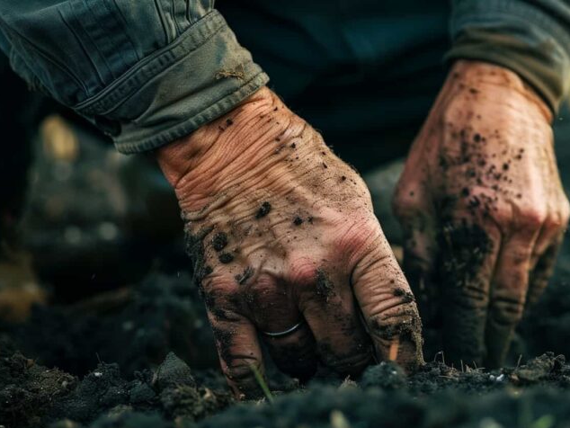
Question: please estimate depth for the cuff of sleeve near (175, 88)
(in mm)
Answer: The camera sees the cuff of sleeve near (175, 88) at a depth of 564mm.

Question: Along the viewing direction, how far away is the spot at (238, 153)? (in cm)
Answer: The spot at (238, 153) has a depth from the camera of 57.9cm.

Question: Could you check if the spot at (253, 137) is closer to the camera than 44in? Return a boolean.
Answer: True

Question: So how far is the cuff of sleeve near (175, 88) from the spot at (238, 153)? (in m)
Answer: Measured in 3D, the distance from the cuff of sleeve near (175, 88) to the spot at (238, 153) is 0.049m.

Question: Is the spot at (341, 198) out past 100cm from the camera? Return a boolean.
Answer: False

